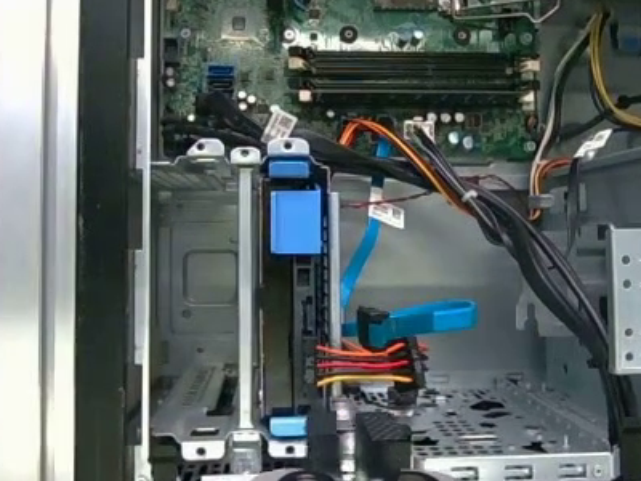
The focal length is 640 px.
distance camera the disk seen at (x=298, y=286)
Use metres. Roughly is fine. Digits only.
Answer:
0.27
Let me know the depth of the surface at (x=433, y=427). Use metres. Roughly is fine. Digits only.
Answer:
0.34
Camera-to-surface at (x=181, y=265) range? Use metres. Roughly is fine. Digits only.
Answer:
0.41
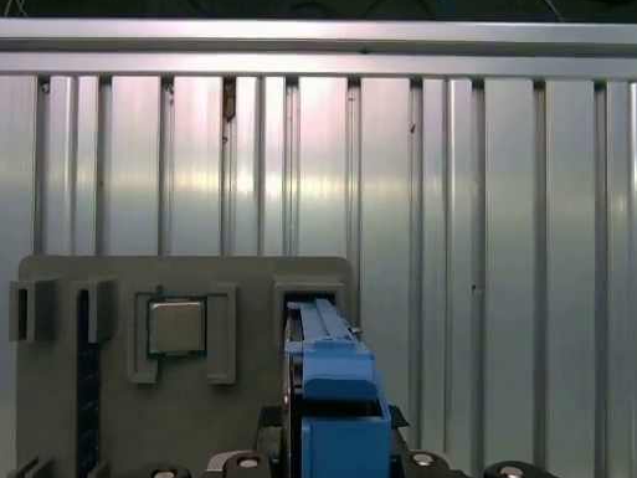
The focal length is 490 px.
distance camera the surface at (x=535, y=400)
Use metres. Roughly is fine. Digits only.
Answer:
0.32
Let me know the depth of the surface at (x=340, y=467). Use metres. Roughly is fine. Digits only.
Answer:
0.11
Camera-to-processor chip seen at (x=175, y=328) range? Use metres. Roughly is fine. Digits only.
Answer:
0.29
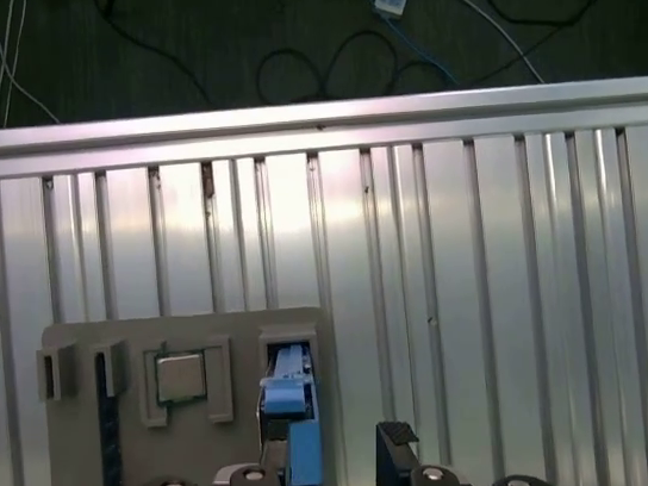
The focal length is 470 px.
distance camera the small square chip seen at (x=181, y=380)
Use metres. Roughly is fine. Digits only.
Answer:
0.33
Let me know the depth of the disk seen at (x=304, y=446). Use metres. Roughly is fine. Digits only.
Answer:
0.19
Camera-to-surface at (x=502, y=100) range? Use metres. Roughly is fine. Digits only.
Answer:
0.37
